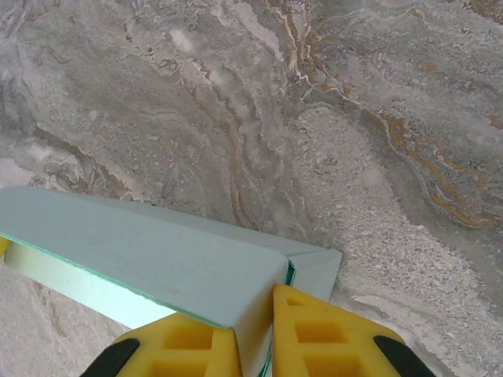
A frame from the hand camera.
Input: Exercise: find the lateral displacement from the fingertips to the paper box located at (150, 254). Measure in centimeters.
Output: left: 3.2 centimeters
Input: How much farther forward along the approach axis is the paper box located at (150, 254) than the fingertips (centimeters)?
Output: about 0.7 centimeters
